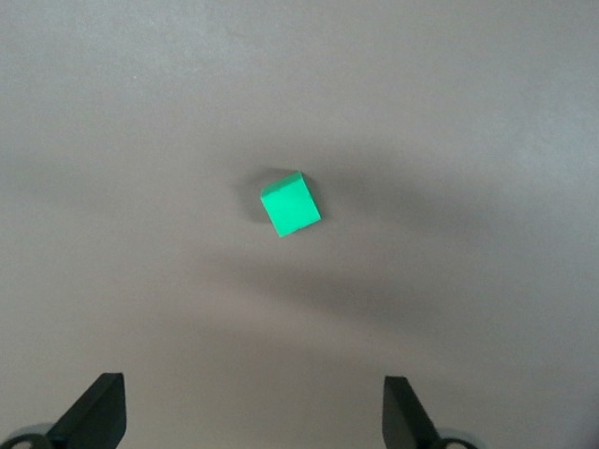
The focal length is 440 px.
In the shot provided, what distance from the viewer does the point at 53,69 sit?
31.2cm

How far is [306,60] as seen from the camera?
1.034 feet

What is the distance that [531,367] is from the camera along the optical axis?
1.283ft

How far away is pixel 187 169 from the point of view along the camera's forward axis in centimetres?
33.5

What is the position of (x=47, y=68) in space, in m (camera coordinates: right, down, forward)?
(-0.183, -0.113, 0.312)

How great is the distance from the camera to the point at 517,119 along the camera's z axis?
33.0 cm

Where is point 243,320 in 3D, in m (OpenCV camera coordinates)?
(-0.048, 0.082, 0.372)

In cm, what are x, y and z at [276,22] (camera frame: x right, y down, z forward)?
(-1.6, -14.0, 30.7)

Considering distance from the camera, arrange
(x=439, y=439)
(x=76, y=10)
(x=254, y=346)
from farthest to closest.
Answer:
(x=254, y=346), (x=76, y=10), (x=439, y=439)

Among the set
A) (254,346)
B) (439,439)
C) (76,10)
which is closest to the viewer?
(439,439)

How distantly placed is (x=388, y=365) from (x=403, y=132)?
202mm

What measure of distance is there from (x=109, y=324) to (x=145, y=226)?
9.8cm

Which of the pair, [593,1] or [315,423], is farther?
[315,423]

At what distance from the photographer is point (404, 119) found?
0.328 meters

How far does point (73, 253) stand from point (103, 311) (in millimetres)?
56

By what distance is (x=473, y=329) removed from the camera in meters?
0.379

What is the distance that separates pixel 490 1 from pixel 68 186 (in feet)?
1.099

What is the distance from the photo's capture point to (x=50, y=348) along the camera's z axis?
0.376 m

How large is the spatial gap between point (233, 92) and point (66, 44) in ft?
0.402

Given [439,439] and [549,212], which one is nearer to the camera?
[439,439]

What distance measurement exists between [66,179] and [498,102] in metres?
0.331

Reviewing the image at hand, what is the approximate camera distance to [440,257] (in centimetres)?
36.0

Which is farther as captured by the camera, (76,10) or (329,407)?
(329,407)
